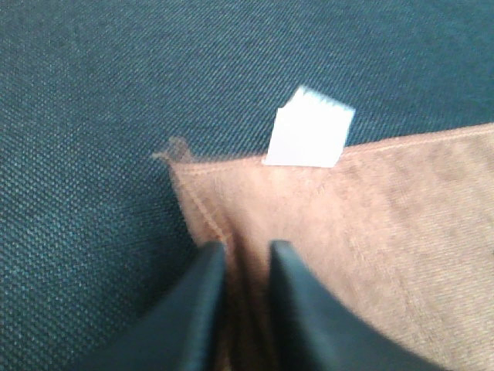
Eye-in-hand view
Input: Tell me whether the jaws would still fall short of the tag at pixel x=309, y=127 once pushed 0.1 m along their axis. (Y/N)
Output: N
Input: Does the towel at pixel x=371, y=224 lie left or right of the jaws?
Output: right
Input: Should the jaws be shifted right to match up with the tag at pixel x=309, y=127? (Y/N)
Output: Y
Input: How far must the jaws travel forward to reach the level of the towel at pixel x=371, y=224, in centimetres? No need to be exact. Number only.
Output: 3
